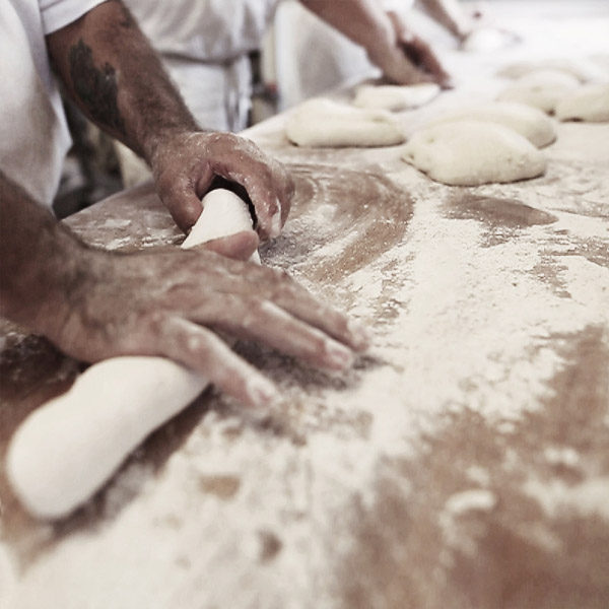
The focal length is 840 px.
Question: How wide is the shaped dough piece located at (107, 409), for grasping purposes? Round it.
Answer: Approximately 0.05 m.

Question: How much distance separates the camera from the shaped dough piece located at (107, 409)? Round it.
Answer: Approximately 0.52 m.

